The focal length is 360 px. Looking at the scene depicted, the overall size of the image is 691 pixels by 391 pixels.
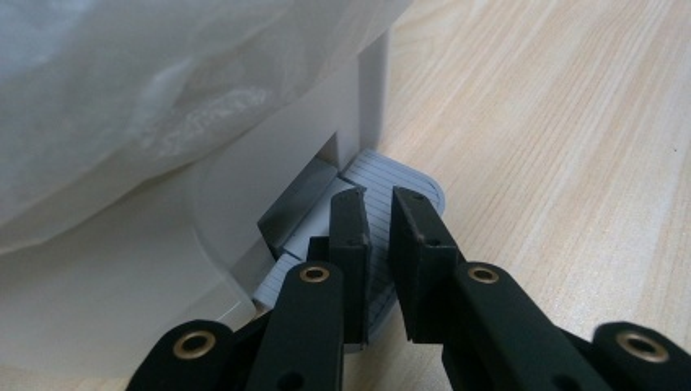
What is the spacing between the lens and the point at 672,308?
10.6 cm

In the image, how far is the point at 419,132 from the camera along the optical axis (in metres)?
0.158

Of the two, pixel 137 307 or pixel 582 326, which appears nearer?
pixel 137 307

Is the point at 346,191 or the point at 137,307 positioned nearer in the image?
the point at 137,307

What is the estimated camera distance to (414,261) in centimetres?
7.3

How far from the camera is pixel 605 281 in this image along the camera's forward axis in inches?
4.41

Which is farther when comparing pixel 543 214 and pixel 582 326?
pixel 543 214

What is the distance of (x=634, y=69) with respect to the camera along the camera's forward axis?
0.172m

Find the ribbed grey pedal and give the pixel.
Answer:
[411,183]

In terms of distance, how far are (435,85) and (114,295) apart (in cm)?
16.1

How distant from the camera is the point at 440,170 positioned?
5.69 inches

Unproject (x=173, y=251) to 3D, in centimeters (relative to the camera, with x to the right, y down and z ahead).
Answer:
(-3.2, 1.0, 6.5)

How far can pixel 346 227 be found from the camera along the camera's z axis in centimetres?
8.1

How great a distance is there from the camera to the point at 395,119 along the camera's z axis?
6.49 inches

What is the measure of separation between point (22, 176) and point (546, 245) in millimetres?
134

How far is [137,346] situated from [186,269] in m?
0.019

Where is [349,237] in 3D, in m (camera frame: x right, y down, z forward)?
(0.001, 0.009, 0.077)
